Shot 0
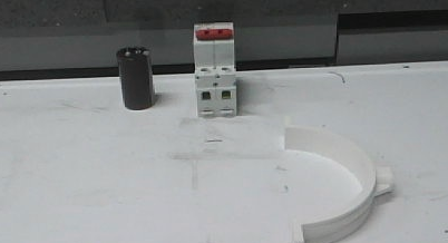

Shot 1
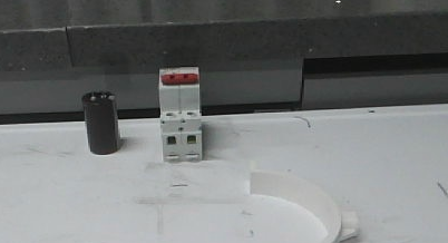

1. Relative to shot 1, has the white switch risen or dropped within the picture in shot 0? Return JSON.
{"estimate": "risen"}
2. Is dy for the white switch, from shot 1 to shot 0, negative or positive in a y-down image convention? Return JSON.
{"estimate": "negative"}
